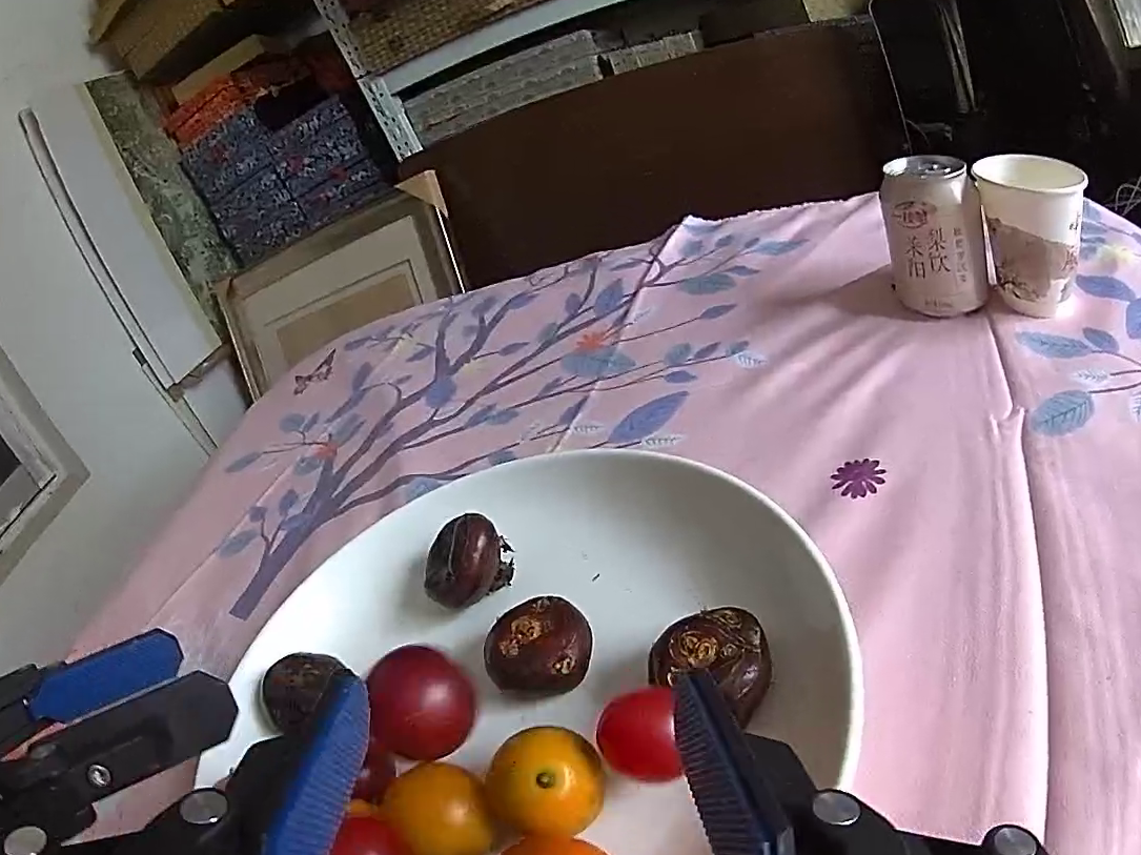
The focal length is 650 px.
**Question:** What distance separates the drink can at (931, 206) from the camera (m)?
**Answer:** The depth is 0.278 meters.

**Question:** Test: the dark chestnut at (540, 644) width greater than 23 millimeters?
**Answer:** yes

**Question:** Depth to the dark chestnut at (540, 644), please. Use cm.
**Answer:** Somewhere near 23.1 centimeters.

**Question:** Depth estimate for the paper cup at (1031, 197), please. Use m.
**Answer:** The camera is 0.232 meters from the paper cup at (1031, 197).

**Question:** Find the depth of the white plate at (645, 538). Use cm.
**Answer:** Somewhere near 26.9 centimeters.

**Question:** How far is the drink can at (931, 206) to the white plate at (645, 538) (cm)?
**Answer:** Straight line: 25.3 centimeters.

